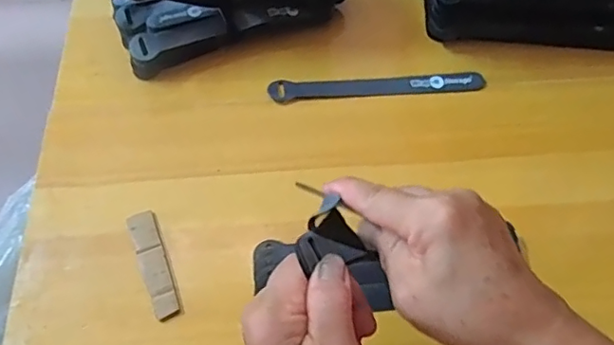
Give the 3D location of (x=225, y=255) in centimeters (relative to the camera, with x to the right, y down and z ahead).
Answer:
(-6.5, 6.5, 43.8)

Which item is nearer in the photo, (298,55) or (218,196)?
(218,196)

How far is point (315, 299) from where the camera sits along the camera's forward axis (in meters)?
0.276

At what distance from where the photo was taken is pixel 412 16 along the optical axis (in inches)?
22.35

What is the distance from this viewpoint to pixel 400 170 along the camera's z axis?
49.5 centimetres

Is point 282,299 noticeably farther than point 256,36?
No

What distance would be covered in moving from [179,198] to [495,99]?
0.298m

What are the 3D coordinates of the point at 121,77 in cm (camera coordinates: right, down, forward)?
(-17.9, -9.2, 52.0)

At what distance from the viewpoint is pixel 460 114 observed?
51.2 centimetres

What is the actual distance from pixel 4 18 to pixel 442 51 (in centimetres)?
134.1

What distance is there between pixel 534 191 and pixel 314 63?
0.787ft

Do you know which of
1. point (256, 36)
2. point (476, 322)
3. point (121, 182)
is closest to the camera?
point (476, 322)

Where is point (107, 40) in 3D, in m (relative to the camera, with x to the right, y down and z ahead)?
(-0.199, -0.132, 0.534)

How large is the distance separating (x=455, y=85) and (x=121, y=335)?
356mm

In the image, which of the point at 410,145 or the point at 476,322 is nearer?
the point at 476,322

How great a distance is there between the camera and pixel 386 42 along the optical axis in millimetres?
562

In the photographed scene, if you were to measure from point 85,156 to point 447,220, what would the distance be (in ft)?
1.114

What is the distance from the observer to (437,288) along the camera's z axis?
0.270 meters

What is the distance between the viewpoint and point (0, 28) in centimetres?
143.4

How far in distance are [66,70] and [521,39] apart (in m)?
0.445

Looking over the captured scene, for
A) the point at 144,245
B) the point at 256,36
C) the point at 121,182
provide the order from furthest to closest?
1. the point at 256,36
2. the point at 121,182
3. the point at 144,245

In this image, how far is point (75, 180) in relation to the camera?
1.547 feet

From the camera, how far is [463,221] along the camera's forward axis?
0.902 feet
